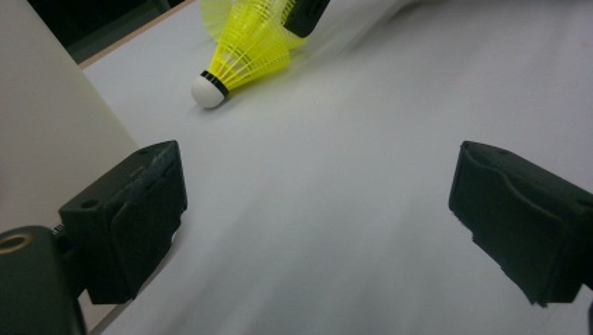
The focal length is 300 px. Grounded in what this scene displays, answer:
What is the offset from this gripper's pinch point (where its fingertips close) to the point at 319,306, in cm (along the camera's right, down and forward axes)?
(0.0, 5.2, 1.4)

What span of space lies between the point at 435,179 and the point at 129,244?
143mm

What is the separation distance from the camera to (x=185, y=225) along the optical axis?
0.563 feet

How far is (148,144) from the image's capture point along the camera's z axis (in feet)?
0.772

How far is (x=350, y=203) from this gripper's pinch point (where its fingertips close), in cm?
5.2

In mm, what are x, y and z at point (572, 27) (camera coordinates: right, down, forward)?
(205, -104, 223)

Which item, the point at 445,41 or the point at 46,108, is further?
the point at 445,41

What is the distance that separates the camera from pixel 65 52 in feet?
0.426

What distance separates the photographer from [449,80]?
211mm

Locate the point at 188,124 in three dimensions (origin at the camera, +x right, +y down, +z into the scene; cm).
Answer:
(-8.6, -3.4, 24.3)

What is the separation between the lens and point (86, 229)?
0.210 feet

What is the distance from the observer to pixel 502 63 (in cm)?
21.1

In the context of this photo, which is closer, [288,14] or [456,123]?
[456,123]

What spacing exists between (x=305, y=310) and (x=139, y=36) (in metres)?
0.442

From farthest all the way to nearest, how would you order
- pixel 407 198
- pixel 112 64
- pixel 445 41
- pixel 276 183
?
pixel 112 64 → pixel 445 41 → pixel 276 183 → pixel 407 198

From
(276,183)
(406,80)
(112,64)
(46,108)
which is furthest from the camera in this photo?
(112,64)

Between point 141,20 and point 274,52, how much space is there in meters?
1.715

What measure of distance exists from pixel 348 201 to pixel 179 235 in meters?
0.095

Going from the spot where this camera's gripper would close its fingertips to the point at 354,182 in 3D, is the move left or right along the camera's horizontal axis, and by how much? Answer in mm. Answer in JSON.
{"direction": "right", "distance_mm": 22}

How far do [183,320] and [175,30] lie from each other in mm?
389

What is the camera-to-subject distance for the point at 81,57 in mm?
1464

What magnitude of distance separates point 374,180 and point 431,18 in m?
0.200

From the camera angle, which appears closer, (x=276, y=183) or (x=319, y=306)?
(x=319, y=306)

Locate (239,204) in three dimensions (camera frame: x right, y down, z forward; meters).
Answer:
(-0.032, 0.022, 0.174)

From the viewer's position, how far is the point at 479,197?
0.265 feet

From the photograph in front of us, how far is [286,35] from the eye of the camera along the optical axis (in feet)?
0.831

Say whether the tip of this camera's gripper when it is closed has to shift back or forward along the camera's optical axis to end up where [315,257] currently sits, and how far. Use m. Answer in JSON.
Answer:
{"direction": "forward", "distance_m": 0.029}
